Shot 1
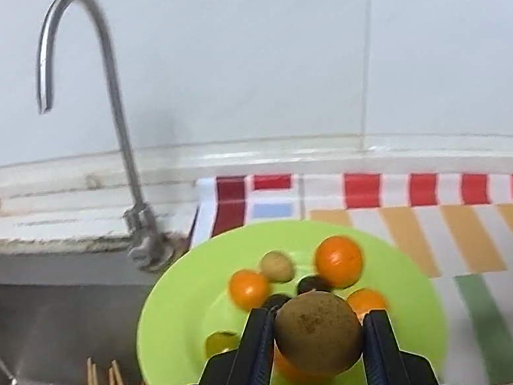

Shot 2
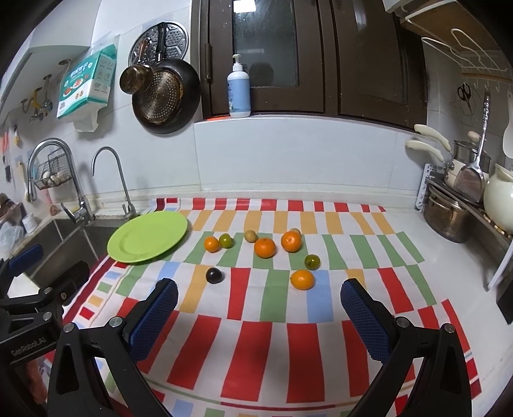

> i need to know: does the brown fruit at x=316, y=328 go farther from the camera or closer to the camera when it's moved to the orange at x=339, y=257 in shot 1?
farther
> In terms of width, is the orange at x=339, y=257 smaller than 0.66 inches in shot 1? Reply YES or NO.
NO
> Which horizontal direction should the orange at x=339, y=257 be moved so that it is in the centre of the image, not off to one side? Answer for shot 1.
left
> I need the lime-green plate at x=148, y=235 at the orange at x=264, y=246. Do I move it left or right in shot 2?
right
